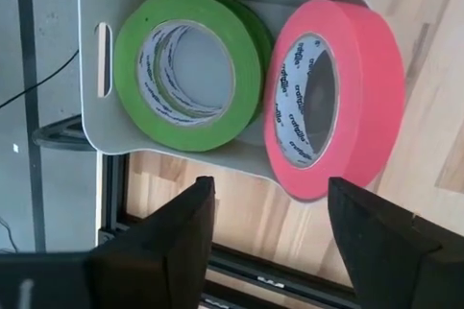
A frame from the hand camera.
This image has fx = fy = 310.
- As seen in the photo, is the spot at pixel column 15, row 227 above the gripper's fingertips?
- no
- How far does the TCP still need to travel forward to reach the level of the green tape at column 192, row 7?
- about 141 mm
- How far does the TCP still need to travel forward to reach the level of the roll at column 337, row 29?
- about 72 mm
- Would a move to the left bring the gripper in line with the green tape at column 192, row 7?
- yes
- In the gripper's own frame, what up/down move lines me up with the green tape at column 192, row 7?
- up: 69 mm
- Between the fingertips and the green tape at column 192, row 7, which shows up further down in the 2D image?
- the fingertips
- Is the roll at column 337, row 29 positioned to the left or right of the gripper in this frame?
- right
